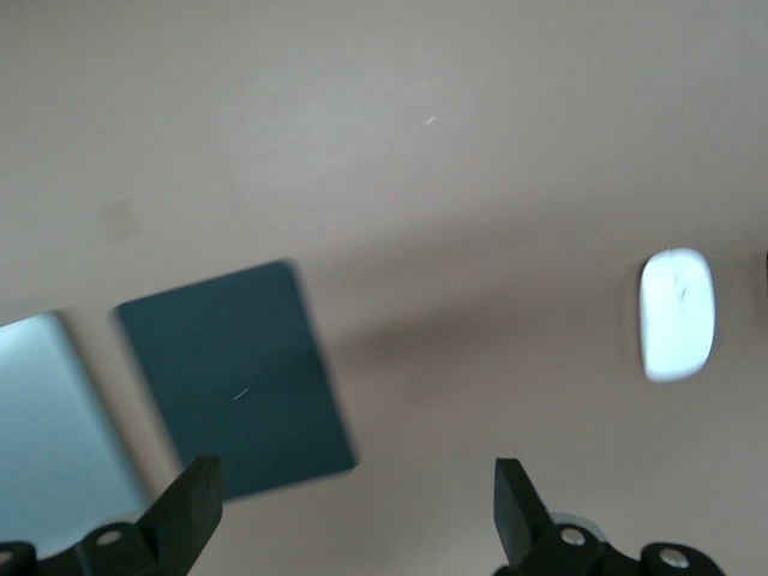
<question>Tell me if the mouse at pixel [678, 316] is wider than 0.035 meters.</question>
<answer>Yes</answer>
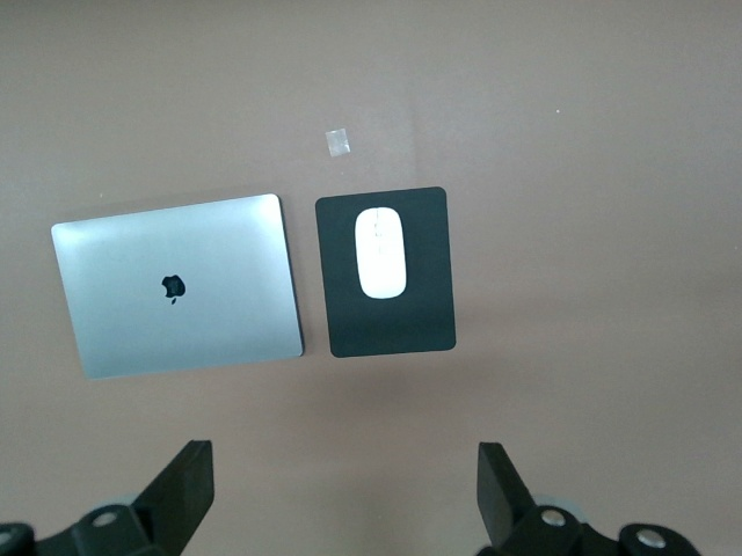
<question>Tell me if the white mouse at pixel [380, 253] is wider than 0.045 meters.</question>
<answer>Yes</answer>
